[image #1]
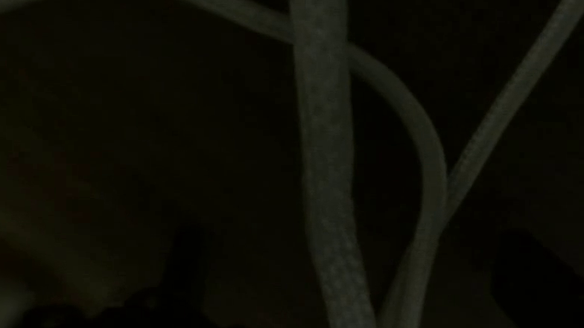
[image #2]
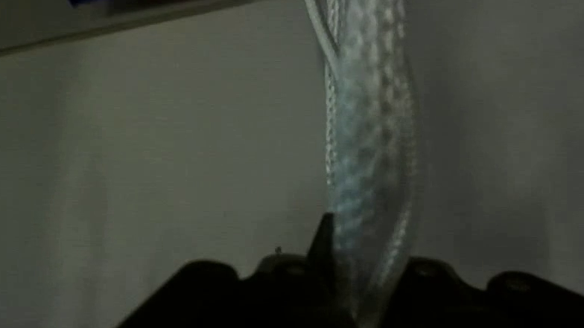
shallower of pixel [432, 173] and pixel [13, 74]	pixel [432, 173]
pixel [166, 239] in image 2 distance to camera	35.6 cm
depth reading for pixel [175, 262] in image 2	34.9 cm
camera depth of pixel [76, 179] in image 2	38.4 cm
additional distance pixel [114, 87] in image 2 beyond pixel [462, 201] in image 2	7.2 cm
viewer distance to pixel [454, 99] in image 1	15.6 cm
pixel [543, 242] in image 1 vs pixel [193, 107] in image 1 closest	pixel [193, 107] in image 1
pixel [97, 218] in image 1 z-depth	15.4 cm
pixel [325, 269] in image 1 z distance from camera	15.0 cm
